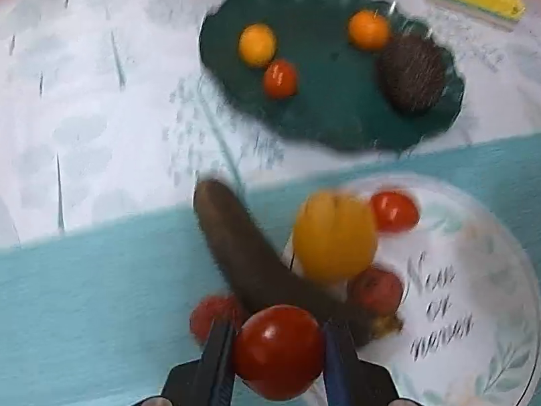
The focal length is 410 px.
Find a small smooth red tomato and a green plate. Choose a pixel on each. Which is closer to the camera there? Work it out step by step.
Small smooth red tomato: at (280, 346), depth ~ 10.4 cm
Green plate: at (339, 107), depth ~ 32.6 cm
Compare the depths: 10.4 < 32.6
Closer to the camera: small smooth red tomato
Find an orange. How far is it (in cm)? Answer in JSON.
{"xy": [369, 31], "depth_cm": 34.8}
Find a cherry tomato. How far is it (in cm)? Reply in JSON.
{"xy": [280, 77], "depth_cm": 30.7}
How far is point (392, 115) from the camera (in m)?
0.33
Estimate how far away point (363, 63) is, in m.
0.35
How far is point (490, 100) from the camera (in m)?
0.37
